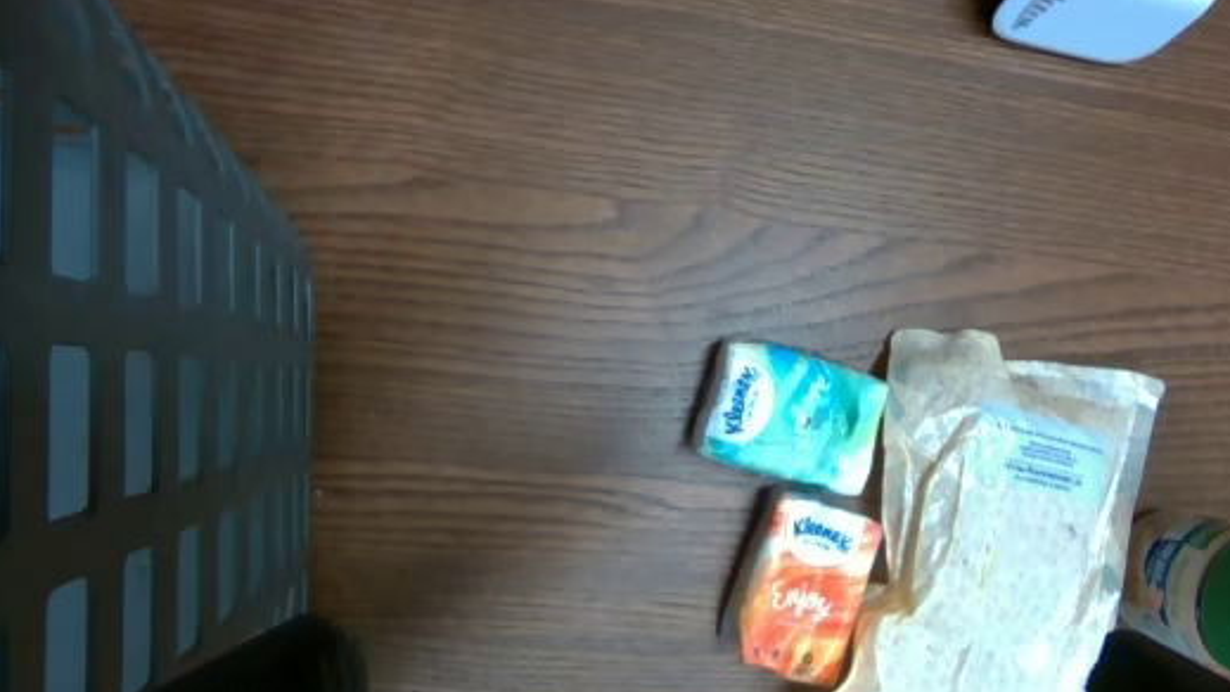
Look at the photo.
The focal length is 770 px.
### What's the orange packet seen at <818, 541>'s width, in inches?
It measures about 2.1 in.

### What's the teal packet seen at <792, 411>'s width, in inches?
It measures about 2.1 in.

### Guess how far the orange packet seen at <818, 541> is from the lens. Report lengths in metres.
Estimated at 0.336 m.

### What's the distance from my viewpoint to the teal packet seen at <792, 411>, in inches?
Somewhere near 13.0 in.

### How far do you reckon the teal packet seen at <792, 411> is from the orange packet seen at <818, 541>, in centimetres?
Roughly 5.8 cm.

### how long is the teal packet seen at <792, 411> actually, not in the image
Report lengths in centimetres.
close to 7.6 cm

